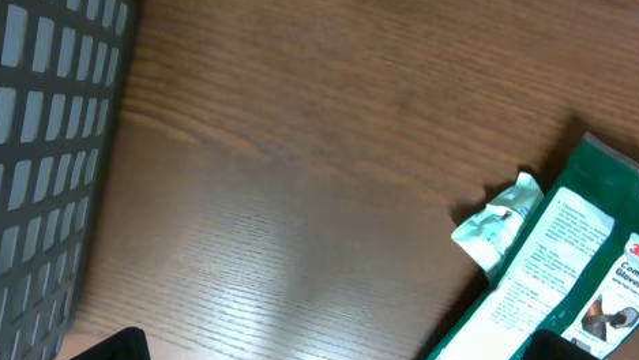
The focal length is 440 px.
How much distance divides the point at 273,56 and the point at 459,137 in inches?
6.61

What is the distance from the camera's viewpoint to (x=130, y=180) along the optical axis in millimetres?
379

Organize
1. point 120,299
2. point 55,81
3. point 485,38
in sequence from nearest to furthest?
point 55,81, point 485,38, point 120,299

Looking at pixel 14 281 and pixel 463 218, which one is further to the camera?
pixel 463 218

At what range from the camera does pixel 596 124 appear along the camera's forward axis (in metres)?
0.36

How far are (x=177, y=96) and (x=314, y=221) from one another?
15.4 cm

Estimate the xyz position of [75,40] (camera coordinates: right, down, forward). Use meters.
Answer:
(-0.139, -0.080, 0.258)

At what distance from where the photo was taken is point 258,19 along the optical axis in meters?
0.36

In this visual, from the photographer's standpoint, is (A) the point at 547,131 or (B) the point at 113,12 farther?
(A) the point at 547,131

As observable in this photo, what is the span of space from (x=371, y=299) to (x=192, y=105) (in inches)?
8.82

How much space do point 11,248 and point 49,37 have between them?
115 mm

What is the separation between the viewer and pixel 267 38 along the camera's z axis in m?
0.36

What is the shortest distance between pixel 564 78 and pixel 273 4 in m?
0.25

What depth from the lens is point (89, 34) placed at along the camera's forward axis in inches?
10.66

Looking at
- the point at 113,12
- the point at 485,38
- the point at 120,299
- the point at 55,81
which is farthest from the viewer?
the point at 120,299

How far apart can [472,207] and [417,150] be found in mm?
68

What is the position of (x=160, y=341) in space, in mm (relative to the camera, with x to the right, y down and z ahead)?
(-142, 145, 393)

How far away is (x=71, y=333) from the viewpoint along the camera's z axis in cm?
39.4

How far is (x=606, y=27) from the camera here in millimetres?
358

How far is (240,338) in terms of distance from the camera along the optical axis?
1.283 ft

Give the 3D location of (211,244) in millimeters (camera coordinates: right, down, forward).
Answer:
(-93, 56, 383)

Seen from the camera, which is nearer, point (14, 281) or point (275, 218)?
point (14, 281)

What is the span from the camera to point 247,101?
37.0cm
